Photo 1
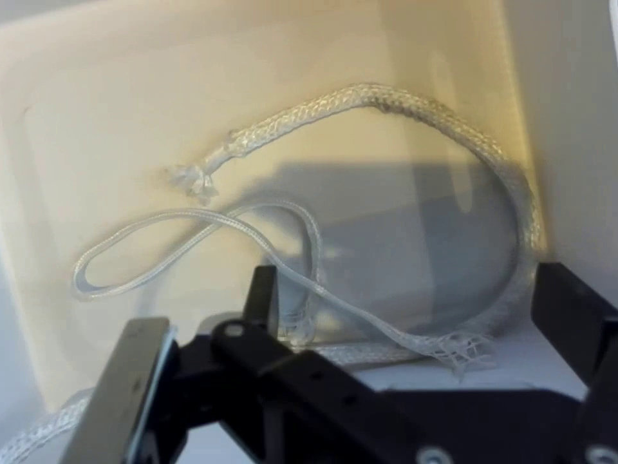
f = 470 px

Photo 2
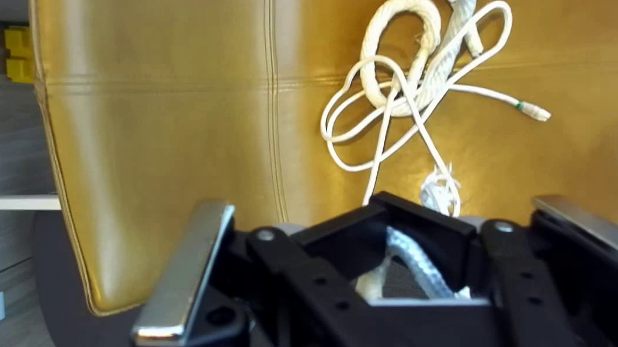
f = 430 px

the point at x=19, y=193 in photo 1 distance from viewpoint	31.5 centimetres
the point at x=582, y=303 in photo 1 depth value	12.7 centimetres
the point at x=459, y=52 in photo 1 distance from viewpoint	30.0 centimetres
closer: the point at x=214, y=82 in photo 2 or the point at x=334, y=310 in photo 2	the point at x=334, y=310 in photo 2
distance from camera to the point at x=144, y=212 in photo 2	34.3 centimetres
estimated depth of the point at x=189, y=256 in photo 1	31.5 centimetres
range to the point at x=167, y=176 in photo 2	36.7 centimetres
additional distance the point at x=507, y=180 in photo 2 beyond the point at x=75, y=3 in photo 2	19.6 centimetres
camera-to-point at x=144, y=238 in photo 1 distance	31.5 centimetres
